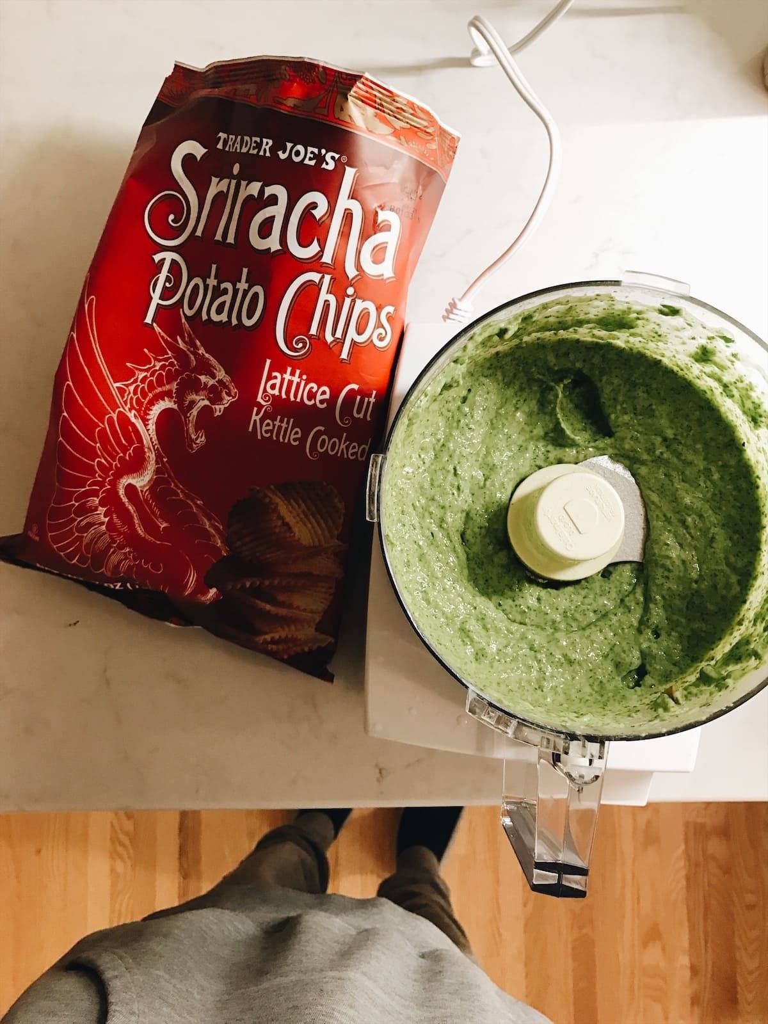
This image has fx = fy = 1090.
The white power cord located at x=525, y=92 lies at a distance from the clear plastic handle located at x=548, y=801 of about 35.9 cm.
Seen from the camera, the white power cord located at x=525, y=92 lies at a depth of 57.2 cm.
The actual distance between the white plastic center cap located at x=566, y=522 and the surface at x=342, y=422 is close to 12.2 cm.
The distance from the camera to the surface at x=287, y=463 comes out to 53.6 cm.
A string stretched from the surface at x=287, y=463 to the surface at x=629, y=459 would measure 16.7 cm.
